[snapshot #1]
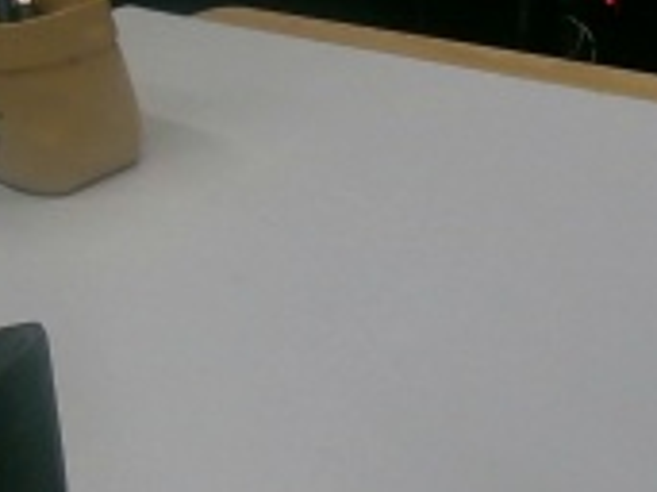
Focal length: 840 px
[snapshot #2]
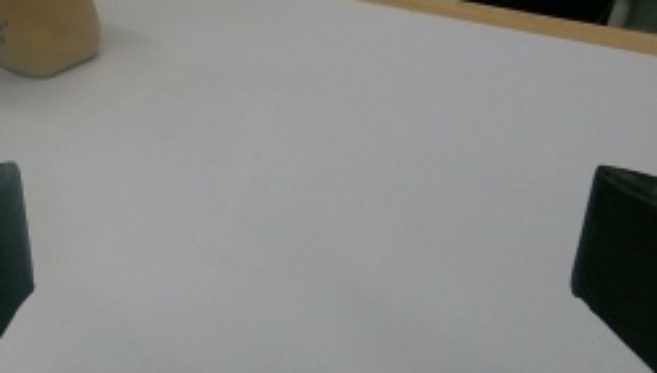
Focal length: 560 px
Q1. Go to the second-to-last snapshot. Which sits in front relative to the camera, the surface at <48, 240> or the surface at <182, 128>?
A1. That's the surface at <48, 240>.

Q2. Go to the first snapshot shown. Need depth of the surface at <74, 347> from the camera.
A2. 27.9 centimetres.

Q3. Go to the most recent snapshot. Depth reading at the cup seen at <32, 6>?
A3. Its depth is about 31.7 centimetres.

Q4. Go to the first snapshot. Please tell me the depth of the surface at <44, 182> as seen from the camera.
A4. 38.2 centimetres.

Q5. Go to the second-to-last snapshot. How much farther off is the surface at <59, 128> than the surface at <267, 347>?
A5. The surface at <59, 128> is farther by 10.4 centimetres.

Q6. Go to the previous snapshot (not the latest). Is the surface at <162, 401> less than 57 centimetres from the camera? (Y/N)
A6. Y

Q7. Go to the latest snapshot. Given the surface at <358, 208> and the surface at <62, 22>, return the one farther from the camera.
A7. Probably the surface at <62, 22>.

